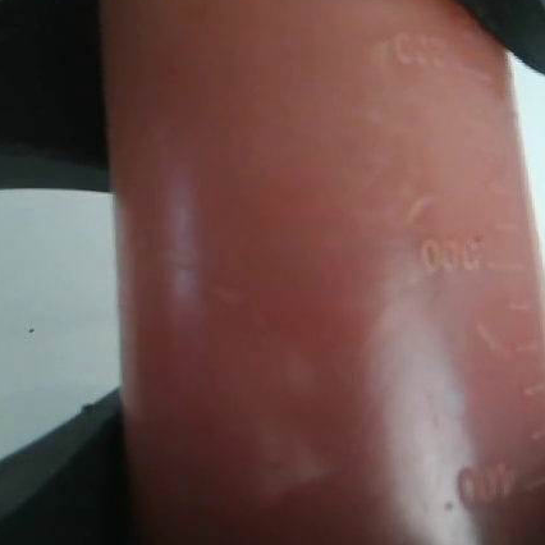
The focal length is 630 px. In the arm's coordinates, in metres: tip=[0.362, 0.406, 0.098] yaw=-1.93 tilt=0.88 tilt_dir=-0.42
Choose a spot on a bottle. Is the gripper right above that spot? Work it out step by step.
Bottle: pixel (328, 303)
Going straight down, the gripper lands at: (348, 440)
Error right in the picture ≈ -0.009 m
Error up in the picture ≈ 0.003 m
Picture right, in the arm's axes = (cos(yaw), sin(yaw)) = (cos(-1.93), sin(-1.93)) = (-0.352, -0.936)
Picture up, in the arm's axes = (-sin(yaw), cos(yaw)) = (0.936, -0.352)
Move = error right × picture right + error up × picture up = -0.009 × (-0.352, -0.936) + 0.003 × (0.936, -0.352) = (0.006, 0.007) m
New position = tip + move = (0.362, 0.406) + (0.006, 0.007) = (0.368, 0.413) m
Distance to move = √(0.006² + 0.007²) = 0.009 m
Lined up (within 0.02 m)? 0.009 < 0.02, so yes
